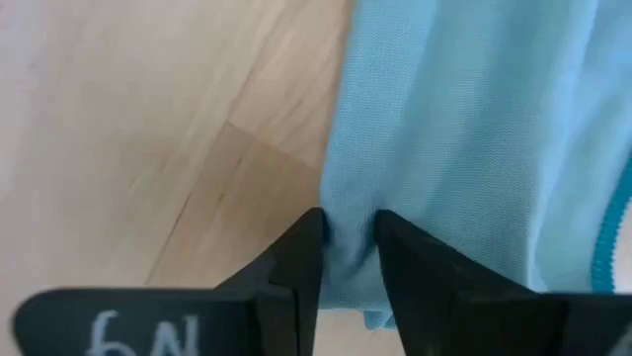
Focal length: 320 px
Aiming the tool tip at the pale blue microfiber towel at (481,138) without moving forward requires 4.2 centimeters right and 3.2 centimeters up.
